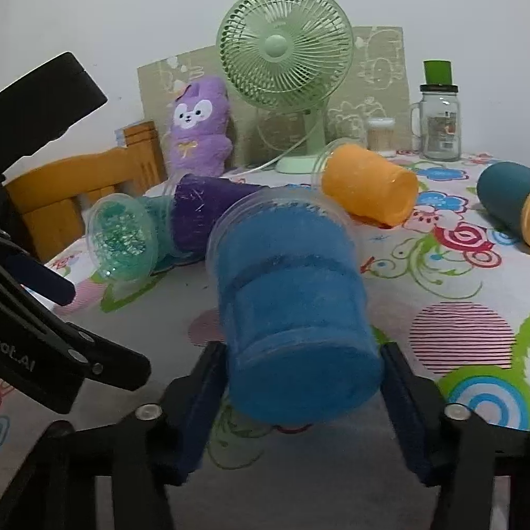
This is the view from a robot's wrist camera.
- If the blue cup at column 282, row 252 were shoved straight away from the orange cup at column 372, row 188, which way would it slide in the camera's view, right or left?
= left
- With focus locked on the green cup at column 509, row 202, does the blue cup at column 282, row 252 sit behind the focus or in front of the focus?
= in front of the focus
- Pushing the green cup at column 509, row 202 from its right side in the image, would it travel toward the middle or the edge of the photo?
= the middle
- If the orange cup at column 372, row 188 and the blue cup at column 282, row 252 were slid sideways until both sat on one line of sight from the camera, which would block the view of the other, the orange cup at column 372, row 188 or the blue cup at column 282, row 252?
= the blue cup
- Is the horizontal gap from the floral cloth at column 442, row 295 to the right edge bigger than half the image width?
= no
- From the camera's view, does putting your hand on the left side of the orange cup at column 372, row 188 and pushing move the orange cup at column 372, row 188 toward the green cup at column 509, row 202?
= yes
